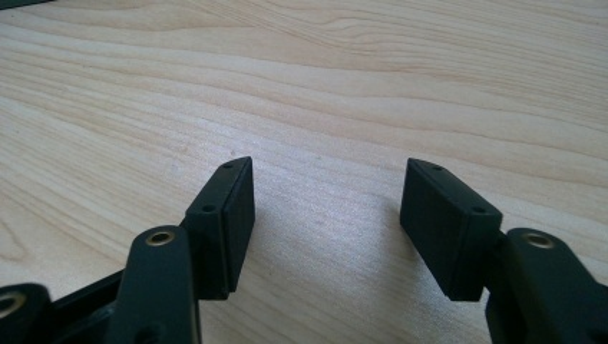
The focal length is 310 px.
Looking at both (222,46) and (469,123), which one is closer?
(469,123)

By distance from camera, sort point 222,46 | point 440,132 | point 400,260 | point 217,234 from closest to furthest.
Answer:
point 217,234, point 400,260, point 440,132, point 222,46

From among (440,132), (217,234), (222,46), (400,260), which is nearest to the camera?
(217,234)

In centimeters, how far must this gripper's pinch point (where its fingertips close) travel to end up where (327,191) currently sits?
0.4

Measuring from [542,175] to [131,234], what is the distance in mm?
154

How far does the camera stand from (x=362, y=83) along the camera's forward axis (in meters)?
0.142

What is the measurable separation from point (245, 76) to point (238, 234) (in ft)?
0.296

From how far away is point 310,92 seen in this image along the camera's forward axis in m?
0.139

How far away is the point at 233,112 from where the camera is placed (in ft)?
0.439

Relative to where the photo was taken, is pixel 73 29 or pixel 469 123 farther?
pixel 73 29

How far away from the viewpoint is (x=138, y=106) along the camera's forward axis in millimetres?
135

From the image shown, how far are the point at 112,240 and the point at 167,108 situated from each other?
0.059 m

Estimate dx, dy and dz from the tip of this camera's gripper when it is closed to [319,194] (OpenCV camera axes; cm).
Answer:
(-0.3, 0.2, 0.3)

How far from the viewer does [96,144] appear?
0.126 meters

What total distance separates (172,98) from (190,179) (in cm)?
4.3

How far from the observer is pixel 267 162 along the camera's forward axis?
122mm

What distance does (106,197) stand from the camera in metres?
0.115

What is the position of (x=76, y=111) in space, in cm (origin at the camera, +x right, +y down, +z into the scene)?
(-9.9, -2.6, 13.4)

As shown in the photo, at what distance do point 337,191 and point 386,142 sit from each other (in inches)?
1.19

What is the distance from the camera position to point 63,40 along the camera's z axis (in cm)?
15.6

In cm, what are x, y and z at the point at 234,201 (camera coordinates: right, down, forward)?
(-1.6, 0.7, 7.3)

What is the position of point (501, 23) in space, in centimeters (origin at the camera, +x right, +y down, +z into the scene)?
(10.4, -7.8, 16.3)

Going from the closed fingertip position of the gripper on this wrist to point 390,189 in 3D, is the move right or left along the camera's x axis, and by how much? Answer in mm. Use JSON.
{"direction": "right", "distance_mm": 24}

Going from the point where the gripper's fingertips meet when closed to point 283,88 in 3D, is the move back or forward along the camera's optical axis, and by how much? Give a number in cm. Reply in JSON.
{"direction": "forward", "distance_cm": 2.8}

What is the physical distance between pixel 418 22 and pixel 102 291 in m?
0.176

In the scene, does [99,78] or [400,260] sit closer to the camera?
[400,260]

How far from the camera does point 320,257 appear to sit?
104 mm
